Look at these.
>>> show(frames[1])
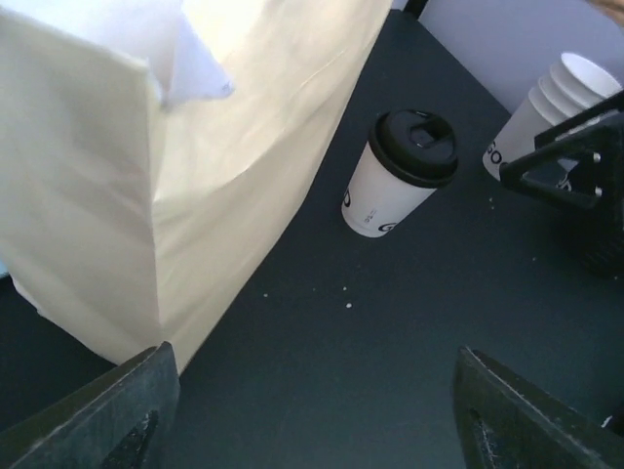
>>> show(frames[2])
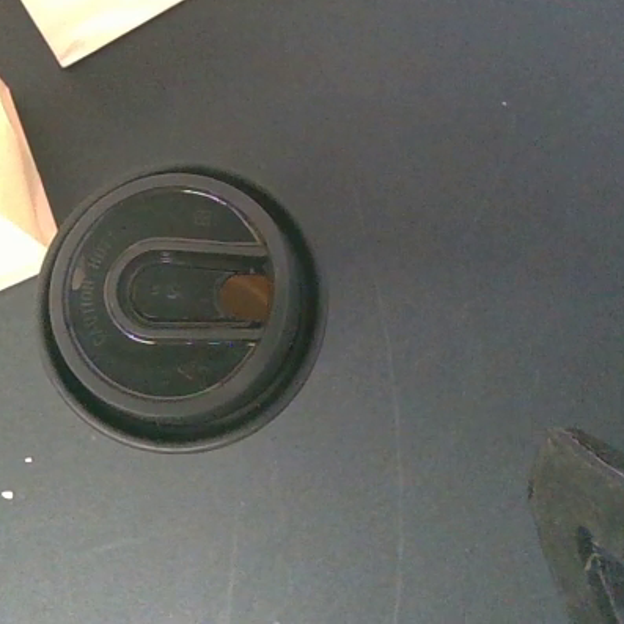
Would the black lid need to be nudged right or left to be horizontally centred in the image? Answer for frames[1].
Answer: Left.
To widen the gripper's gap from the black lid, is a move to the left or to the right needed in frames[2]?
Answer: Right.
